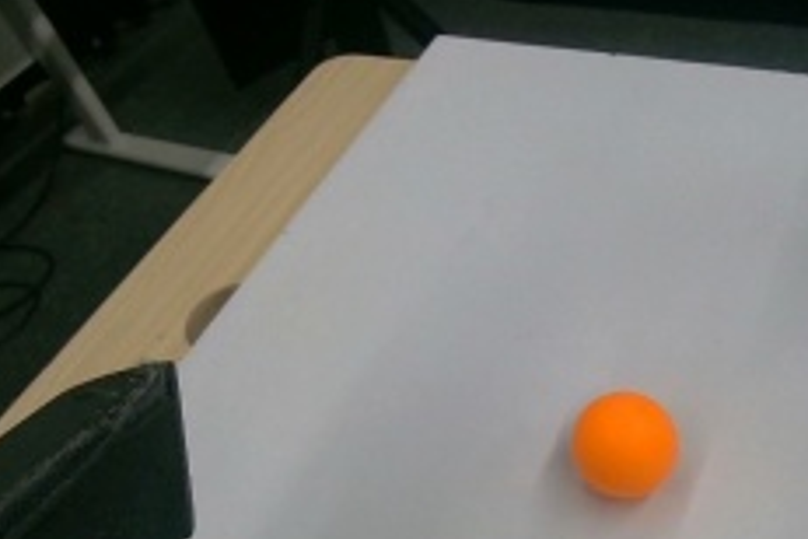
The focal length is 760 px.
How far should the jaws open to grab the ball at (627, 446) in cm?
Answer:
My estimate is 4.0 cm.
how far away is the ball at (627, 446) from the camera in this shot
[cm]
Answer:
The camera is 27.5 cm from the ball at (627, 446).
